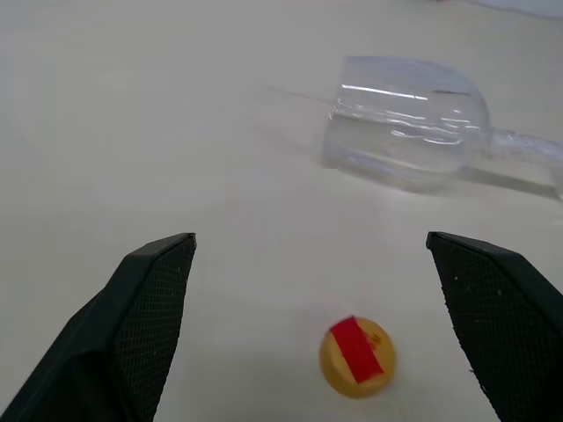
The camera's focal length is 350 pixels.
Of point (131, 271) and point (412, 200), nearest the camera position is point (131, 271).
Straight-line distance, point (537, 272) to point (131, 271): 0.083 m.
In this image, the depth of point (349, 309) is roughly 0.171 m.
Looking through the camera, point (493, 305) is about 0.073 m away.
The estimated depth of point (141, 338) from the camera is 0.066 m.
